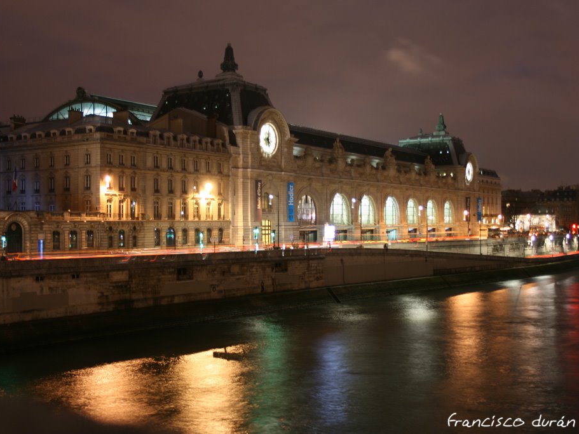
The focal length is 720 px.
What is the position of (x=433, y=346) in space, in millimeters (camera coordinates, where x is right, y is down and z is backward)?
(7968, 7161, -39420)

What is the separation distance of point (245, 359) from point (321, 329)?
9539 mm

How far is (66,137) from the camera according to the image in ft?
209

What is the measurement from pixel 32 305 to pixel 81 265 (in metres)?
3.76

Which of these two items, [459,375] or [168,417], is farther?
[459,375]

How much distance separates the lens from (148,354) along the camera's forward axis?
36.2 metres

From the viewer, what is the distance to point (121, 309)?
4232cm

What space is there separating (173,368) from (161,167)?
3777 centimetres

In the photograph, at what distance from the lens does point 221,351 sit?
123 feet

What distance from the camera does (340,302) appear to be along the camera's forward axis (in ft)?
187

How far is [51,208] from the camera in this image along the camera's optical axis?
64535mm

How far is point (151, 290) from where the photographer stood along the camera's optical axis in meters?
44.5

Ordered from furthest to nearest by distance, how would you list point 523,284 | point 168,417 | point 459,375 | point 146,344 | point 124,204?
point 523,284 → point 124,204 → point 146,344 → point 459,375 → point 168,417

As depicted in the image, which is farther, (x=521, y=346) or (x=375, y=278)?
(x=375, y=278)

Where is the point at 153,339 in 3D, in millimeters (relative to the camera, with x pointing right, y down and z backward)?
(-7611, 6866, -40111)

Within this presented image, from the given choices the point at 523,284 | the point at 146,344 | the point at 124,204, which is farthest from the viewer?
the point at 523,284

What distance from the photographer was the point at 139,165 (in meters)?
66.3

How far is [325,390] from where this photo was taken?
30298 mm

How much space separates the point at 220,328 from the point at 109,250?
18.3m

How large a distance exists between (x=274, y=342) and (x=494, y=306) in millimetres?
23570

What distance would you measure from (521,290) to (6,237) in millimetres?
46955

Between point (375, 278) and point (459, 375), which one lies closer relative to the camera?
point (459, 375)

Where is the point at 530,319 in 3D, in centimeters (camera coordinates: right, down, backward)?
(1662, 710, -4918)
